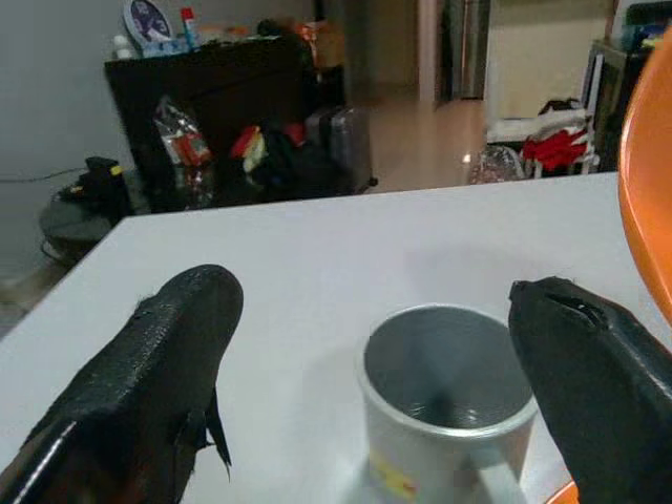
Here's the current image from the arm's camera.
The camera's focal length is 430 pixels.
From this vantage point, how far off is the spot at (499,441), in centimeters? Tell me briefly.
Seen from the camera, the spot at (499,441) lies at a depth of 16.3cm.
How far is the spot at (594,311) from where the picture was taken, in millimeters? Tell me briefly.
The distance between the lens and the spot at (594,311) is 75mm.
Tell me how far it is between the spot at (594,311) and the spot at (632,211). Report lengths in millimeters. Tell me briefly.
The straight-line distance between the spot at (594,311) and the spot at (632,211) is 120mm.
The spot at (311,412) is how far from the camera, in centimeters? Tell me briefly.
From the viewpoint of this photo, the spot at (311,412) is 27.4cm away.
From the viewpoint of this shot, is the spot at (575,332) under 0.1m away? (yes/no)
yes
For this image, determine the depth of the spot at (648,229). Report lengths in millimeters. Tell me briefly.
The distance from the camera to the spot at (648,229) is 166mm.
